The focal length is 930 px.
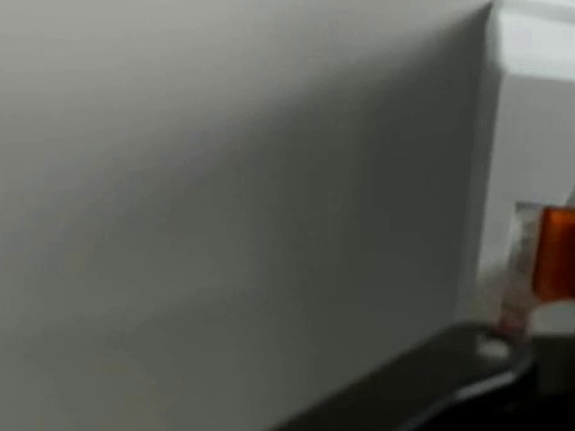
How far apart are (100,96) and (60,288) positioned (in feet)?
0.180

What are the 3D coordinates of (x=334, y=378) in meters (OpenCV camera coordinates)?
(0.012, 0.041, 0.239)

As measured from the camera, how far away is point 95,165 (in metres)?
0.222

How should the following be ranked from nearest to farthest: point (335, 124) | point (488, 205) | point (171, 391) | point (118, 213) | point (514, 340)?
point (514, 340) < point (488, 205) < point (335, 124) < point (118, 213) < point (171, 391)

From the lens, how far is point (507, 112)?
15.1cm

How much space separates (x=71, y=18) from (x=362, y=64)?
0.062 m

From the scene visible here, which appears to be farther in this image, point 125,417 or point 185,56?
point 125,417

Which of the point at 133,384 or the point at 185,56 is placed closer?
the point at 185,56

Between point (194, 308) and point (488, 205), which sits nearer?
point (488, 205)

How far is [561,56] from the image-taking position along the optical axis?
0.489 ft

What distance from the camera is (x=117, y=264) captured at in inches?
9.26

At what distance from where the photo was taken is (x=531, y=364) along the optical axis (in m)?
0.117

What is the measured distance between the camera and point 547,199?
0.514 ft

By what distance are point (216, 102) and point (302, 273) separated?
0.151 feet

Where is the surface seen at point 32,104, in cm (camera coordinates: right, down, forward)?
(-5.5, -2.5, 21.8)

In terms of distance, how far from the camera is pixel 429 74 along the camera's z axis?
0.631 feet

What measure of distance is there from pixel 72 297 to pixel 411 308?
84 mm

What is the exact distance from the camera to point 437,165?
0.202 meters

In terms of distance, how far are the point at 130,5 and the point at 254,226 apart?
5.6cm

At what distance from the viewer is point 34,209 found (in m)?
0.232

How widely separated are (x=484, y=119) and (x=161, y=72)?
3.06 inches

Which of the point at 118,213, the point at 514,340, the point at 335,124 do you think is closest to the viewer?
the point at 514,340

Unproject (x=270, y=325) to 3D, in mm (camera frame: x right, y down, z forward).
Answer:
(-3, 27, 234)
